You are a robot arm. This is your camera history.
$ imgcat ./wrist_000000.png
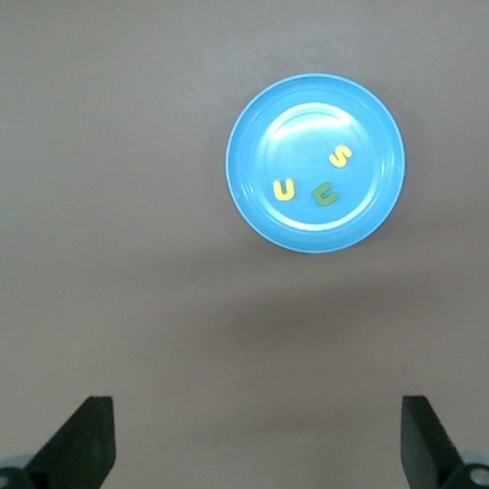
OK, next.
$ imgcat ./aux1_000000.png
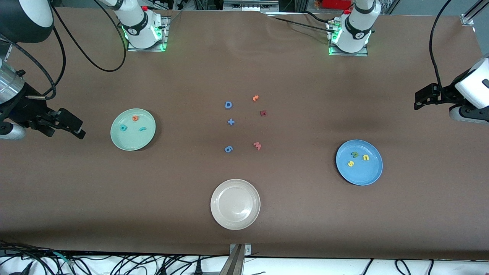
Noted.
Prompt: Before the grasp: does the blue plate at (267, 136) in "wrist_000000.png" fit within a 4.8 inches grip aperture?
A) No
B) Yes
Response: A) No

